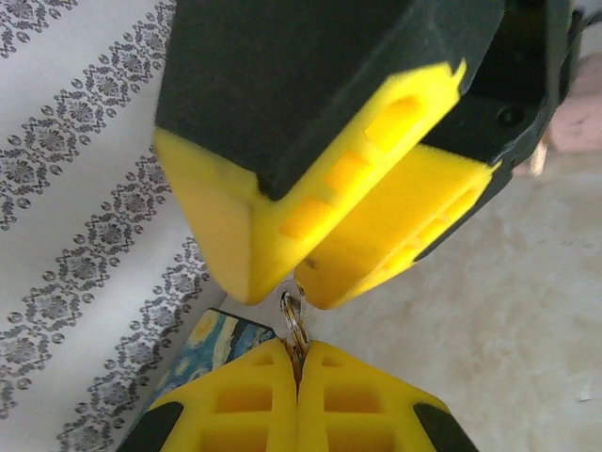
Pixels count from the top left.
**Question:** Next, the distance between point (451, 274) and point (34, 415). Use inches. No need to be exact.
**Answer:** Roughly 20 inches.

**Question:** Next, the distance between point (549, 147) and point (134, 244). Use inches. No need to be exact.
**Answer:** Roughly 21 inches.

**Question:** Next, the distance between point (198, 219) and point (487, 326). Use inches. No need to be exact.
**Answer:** Roughly 12 inches.

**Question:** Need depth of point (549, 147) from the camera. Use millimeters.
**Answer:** 360 millimeters, roughly.

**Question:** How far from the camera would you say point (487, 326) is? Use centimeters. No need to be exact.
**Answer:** It's roughly 30 centimeters from the lens.

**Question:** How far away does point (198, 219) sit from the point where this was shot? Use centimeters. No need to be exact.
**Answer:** 7 centimeters from the camera.

